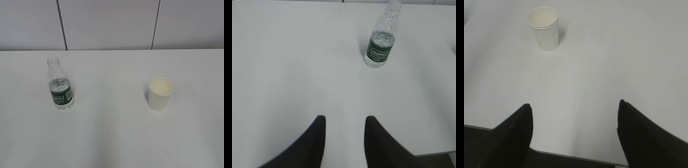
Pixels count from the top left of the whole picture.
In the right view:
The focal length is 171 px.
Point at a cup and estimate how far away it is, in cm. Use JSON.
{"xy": [544, 29], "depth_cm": 38.4}
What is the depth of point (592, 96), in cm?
38.0
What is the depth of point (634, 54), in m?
0.448
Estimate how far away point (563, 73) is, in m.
0.416
